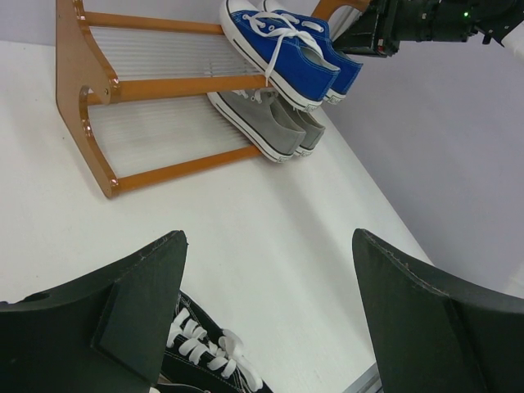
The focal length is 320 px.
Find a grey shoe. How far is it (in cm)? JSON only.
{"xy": [254, 110], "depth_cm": 59.9}
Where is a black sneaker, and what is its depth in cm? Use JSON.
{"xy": [195, 362], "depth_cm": 32.3}
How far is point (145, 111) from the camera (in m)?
0.565
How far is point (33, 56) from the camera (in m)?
0.518
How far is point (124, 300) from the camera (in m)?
0.087
